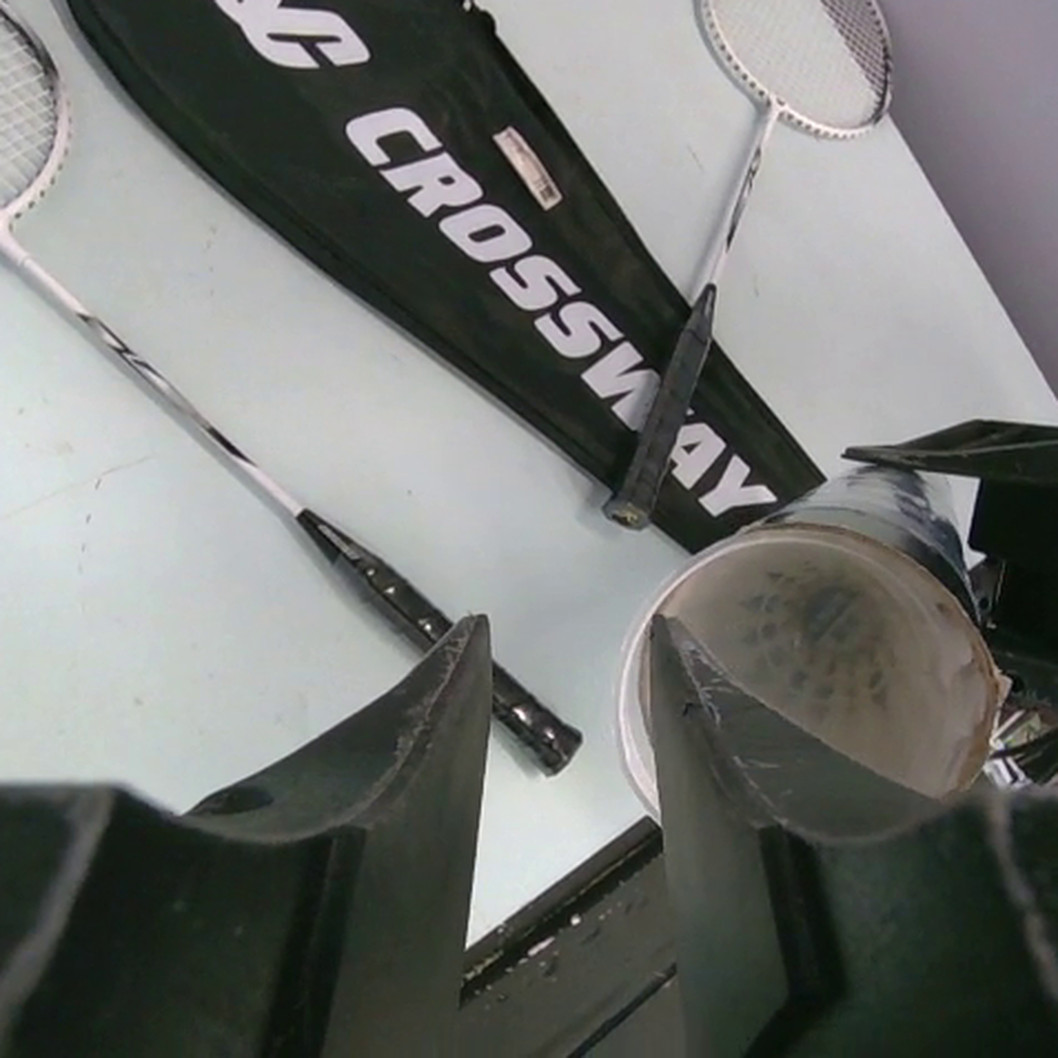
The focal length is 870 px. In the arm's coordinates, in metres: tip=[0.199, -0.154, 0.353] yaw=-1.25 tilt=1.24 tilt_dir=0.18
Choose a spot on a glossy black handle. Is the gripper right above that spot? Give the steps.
Glossy black handle: at (422, 624)
Going straight down, the gripper lands at: (322, 763)
Offset right in the image ~ 0.044 m
Offset up in the image ~ 0.073 m
Image right, in the arm's axes = (cos(yaw), sin(yaw)) = (cos(-1.25), sin(-1.25)) = (0.315, -0.949)
Image up, in the arm's axes = (-sin(yaw), cos(yaw)) = (0.949, 0.315)
Move = offset right * image right + offset up * image up = 0.044 * (0.315, -0.949) + 0.073 * (0.949, 0.315) = (0.083, -0.019) m
Target = tip + move = (0.199, -0.154) + (0.083, -0.019) = (0.282, -0.173) m
Length of the move = sqrt(0.083**2 + (-0.019)**2) = 0.085 m
Lined up (within 0.02 m)? 0.085 >= 0.02, so no
